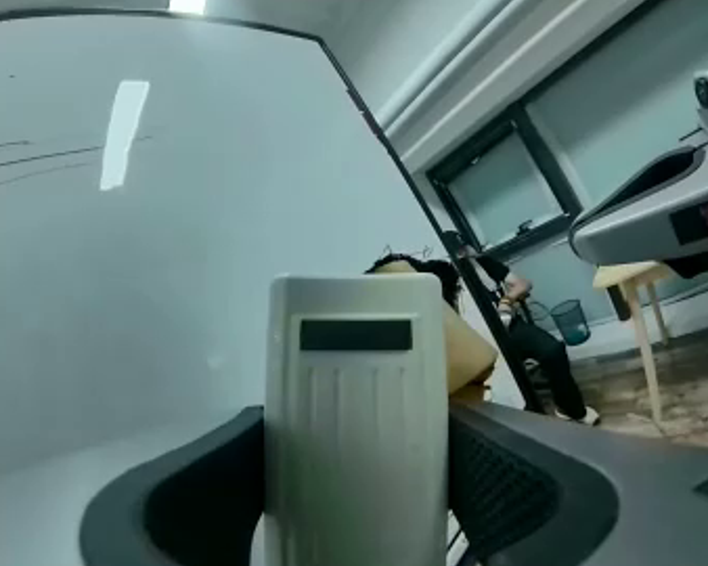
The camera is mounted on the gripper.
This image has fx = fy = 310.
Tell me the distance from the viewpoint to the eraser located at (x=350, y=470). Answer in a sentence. Its depth is about 3 in.
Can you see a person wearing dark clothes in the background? Yes, on the right.
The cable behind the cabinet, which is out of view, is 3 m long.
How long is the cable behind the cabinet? 3 m
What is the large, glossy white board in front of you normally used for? It is normally used for writing or drawing with markers that can be wiped off.
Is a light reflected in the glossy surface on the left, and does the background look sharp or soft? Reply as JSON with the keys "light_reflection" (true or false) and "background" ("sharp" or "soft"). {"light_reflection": true, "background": "soft"}
